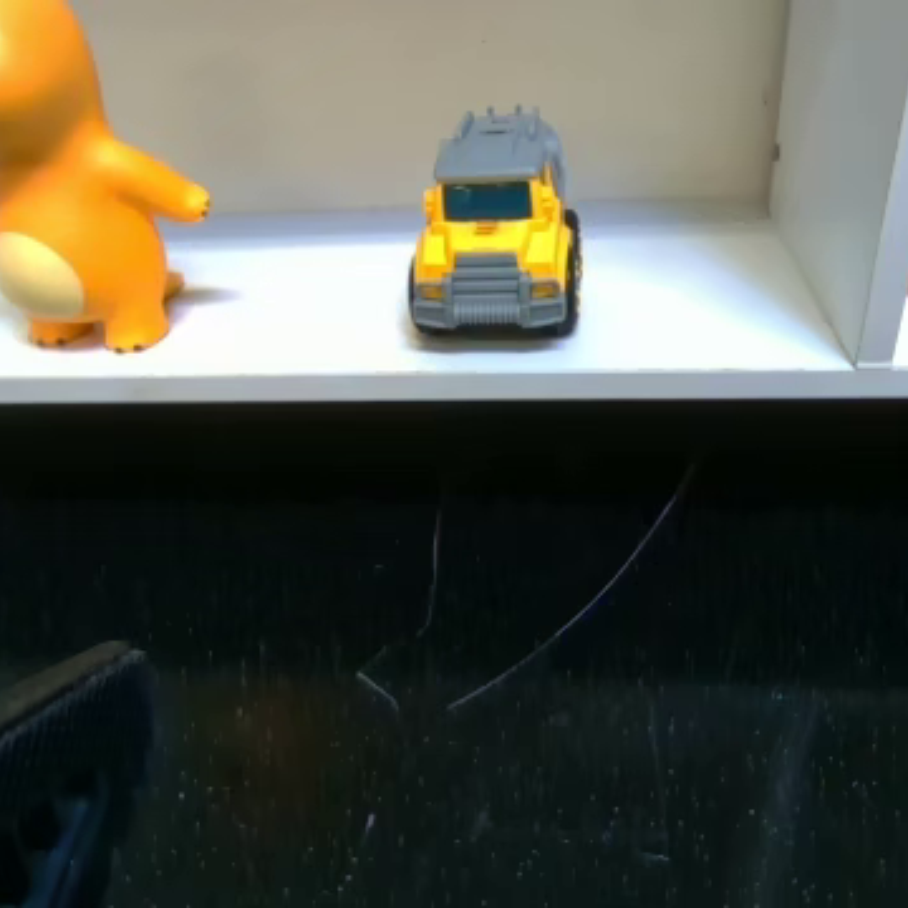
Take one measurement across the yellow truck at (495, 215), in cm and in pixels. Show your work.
True size ≈ 8.0 cm
Endpoints: (495, 114), (495, 329)
Apparent size = 329 - 114 = 215 px
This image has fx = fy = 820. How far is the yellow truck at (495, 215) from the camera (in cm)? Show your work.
Depth = focal length · true size / apparent size = 820 · 8.0 / 215 = 30.5 cm
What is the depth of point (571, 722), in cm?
27.8
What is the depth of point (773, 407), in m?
0.436
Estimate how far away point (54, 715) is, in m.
0.080
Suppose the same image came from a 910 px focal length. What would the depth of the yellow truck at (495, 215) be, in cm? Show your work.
Depth = focal length · true size / apparent size = 910 · 8.0 / 215 = 33.9 cm
